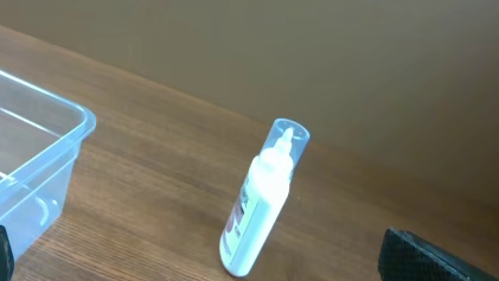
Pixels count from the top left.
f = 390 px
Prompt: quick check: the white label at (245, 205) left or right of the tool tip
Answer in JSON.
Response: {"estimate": "right"}

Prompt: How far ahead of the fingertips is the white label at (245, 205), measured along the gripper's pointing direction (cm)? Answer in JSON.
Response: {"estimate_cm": 18.0}

